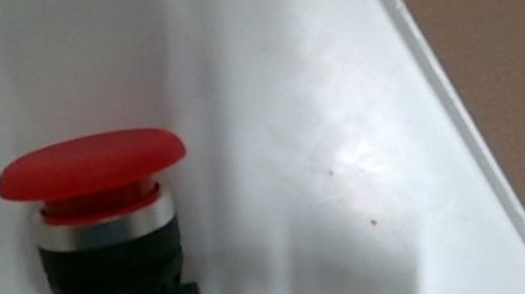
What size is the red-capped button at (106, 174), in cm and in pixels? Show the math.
Real span ~ 3.6 cm
Edge pixels: (4, 198), (180, 157)
Span in pixels = sqrt((180 - 4)**2 + (198 - 157)**2) = 181 px
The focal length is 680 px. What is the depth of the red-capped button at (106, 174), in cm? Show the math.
Distance from the camera = focal length * real span / span in pixels = 680 * 3.6 / 181 = 13.5 cm
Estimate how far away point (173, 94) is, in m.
0.156
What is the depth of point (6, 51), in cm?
15.4
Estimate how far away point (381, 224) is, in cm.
16.2
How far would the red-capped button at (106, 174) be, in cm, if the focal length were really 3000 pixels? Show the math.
Distance from the camera = focal length * real span / span in pixels = 3000 * 3.6 / 181 = 59.7 cm
